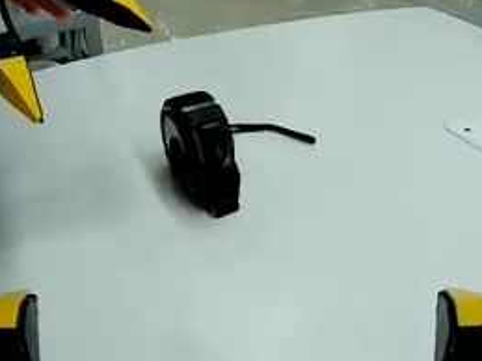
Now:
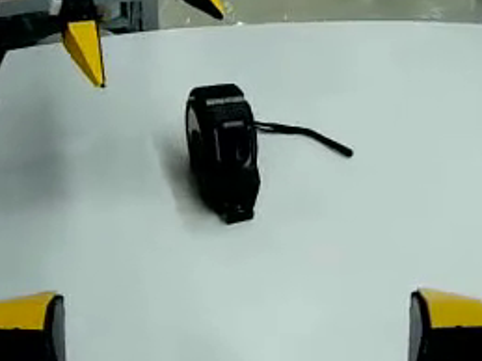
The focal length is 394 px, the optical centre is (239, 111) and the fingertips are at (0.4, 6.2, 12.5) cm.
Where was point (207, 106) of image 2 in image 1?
[184, 113]
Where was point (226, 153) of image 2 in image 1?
[207, 153]
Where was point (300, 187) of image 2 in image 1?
[276, 179]
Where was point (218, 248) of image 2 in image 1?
[207, 247]
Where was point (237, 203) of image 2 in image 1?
[224, 196]
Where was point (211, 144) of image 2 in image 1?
[192, 146]
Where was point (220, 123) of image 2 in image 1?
[198, 126]
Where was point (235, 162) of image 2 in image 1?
[217, 160]
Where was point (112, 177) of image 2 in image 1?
[98, 193]
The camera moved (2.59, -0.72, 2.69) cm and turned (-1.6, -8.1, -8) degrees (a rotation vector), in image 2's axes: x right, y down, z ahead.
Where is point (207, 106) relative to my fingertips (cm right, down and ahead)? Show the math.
Same point in image 1: (184, 113)
Lens distortion: small
With the camera's turn undone = (184, 113) rotated by (1.6, 8.1, 8) degrees = (241, 98)
Parallax in x = 241 - 207 = 34 px
Pixels from centre = 241 - 239 = 2 px
Depth = (focal length × move right - pixels from centre × move ahead) / parallax = (394 × 2.59 - 2 × 2.69) / 34 = (1020.46 - 5.38) / 34 = 1015.08 / 34 = 29.9 cm
Right of the camera = (x - centre x) × depth / focal length = (207 - 239) × 29.9 / 394 = -2.4 cm
Down from the camera = (y - centre y) × depth / focal length = (106 - 111) × 29.9 / 394 = -0.4 cm
Offset = (right, down, depth) - fingertips = (-2.4, -0.4, 29.9) - (0.4, 6.2, 12.5) = (-2.8, -6.6, 17.4) cm
Between the fingers? no
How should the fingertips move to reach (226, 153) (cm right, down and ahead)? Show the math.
Same point in image 1: (207, 153)
Lens distortion: small
With the camera's turn undone = (207, 153) rotated by (1.6, 8.1, 8) degrees = (258, 141)
Parallax in x = 258 - 226 = 32 px
Pixels from centre = 258 - 239 = 19 px
Depth = (focal length × move right - pixels from centre × move ahead) / parallax = (394 × 2.59 - 19 × 2.69) / 32 = (1020.46 - 51.11) / 32 = 969.35 / 32 = 30.3 cm
Right of the camera = (x - centre x) × depth / focal length = (226 - 239) × 30.3 / 394 = -1.0 cm
Down from the camera = (y - centre y) × depth / focal length = (153 - 111) × 30.3 / 394 = 3.2 cm
Offset = (right, down, depth) - fingertips = (-1.0, 3.2, 30.3) - (0.4, 6.2, 12.5) = (-1.4, -3.0, 17.8) cm
Between the fingers? no
